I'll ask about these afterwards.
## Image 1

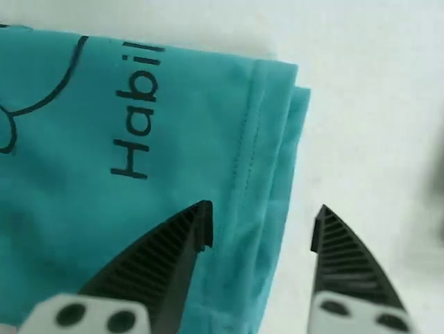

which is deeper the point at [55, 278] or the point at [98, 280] The point at [55, 278]
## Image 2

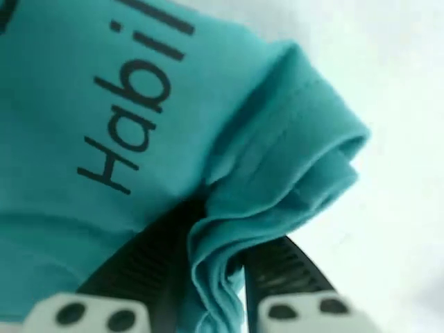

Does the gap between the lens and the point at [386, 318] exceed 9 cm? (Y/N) Y
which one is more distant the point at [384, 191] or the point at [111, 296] The point at [384, 191]
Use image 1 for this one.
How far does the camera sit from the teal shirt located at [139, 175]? Roughly 14.9 cm
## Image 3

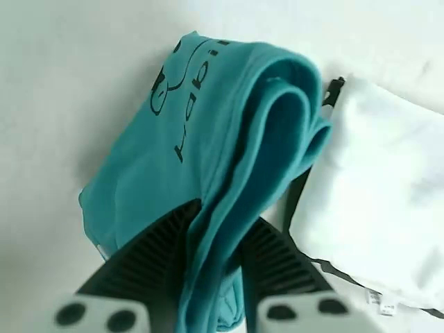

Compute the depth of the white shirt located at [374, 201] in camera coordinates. Roughly 23.2 cm
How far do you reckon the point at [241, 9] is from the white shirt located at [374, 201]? Roughly 17.9 cm
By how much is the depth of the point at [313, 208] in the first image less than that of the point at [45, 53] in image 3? 6.9 cm
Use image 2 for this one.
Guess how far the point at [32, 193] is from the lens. Roughly 12.3 cm
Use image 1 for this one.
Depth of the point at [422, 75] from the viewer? Roughly 15.4 cm
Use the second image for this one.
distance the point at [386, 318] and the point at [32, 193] Roughly 17.3 cm
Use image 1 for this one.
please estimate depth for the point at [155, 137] Roughly 14.5 cm
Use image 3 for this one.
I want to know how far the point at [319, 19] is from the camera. Roughly 25.4 cm
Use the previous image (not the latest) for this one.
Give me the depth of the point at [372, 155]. Roughly 10.9 cm
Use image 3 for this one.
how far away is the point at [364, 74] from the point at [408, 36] Roughly 5.0 cm
